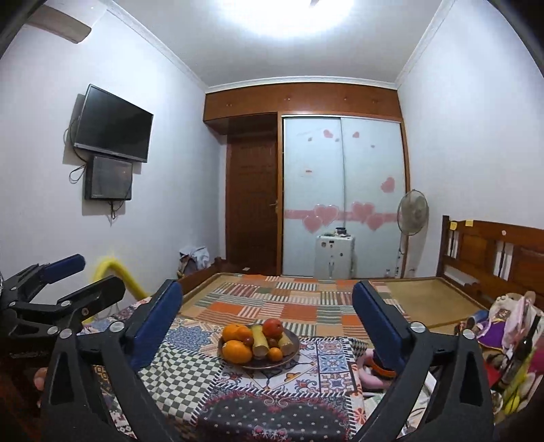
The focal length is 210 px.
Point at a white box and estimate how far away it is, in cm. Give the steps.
Pixel: (335, 255)
Opposite edges: (314, 257), (353, 259)
Size in pixels = sqrt((353 - 314)**2 + (259 - 257)**2) = 39 px
Physical size ~ 37.3 cm
Distance from the camera = focal length * physical size / size in pixels = 210 * 37.3 / 39 = 200.8 cm
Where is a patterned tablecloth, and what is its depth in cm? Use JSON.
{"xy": [326, 364], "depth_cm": 38.3}
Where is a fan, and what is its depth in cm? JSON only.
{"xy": [412, 211], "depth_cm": 156.2}
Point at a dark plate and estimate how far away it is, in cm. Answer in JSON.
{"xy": [293, 350], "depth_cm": 41.3}
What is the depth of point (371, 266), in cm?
215.5
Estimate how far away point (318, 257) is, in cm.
196.7
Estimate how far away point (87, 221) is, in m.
1.00
